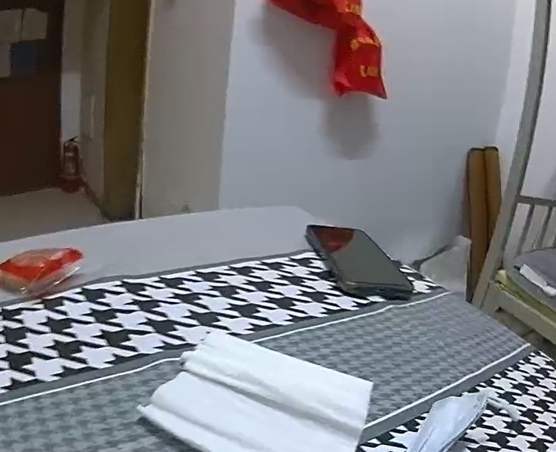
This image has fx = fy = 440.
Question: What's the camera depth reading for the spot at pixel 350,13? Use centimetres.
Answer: 135 centimeters

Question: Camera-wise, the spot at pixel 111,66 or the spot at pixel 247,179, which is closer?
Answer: the spot at pixel 247,179

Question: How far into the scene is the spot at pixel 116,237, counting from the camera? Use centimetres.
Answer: 47 centimeters

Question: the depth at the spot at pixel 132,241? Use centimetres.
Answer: 46 centimeters

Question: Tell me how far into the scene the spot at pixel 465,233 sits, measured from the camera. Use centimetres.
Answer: 234 centimeters

